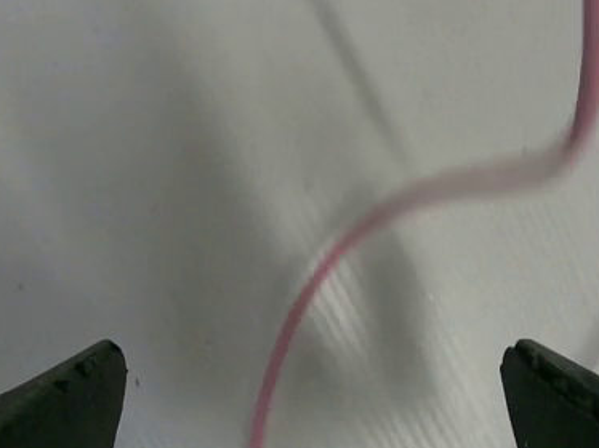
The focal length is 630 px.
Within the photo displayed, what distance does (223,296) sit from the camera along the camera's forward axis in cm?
20.1

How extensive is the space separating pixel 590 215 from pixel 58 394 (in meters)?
0.174

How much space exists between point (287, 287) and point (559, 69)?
0.380 ft

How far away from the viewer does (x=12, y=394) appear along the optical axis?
0.108m

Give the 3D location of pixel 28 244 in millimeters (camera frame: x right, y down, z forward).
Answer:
(-84, 6, 198)

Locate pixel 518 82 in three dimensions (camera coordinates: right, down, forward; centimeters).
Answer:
(7.2, -4.7, 20.8)

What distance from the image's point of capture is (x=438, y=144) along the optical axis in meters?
0.206

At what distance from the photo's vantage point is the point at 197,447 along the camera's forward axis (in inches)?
7.82

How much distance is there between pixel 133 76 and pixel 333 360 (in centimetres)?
11.0

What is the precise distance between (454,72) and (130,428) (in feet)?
0.508

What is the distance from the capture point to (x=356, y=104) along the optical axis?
20.5cm

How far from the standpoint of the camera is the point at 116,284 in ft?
0.653

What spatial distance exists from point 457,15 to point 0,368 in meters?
0.184

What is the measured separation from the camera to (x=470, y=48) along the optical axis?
208 mm

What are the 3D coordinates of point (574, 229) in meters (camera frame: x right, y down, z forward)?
(0.092, 0.002, 0.208)

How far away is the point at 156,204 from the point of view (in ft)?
0.658

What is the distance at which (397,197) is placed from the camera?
0.205 m
